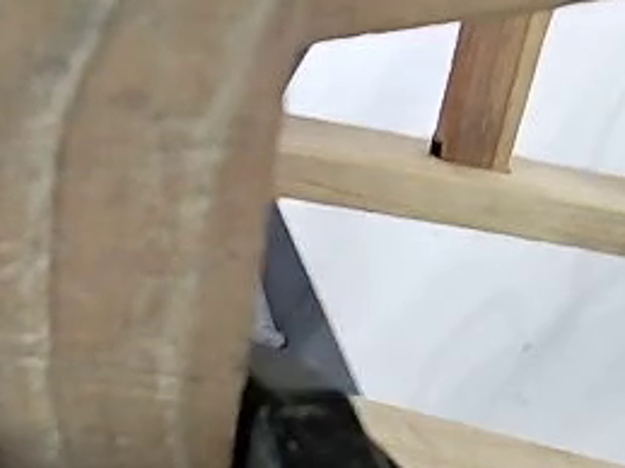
depth from camera for the spot at pixel <174, 158>
I need it in cm. Round it.
Roughly 6 cm
4 cm: is the board seen at <76, 126> farther than that from the camera? True or false?
True
Quick check: how far is the spot at pixel <97, 326> from the board seen at <76, 126>? I need it in cm. Round it.
Roughly 2 cm
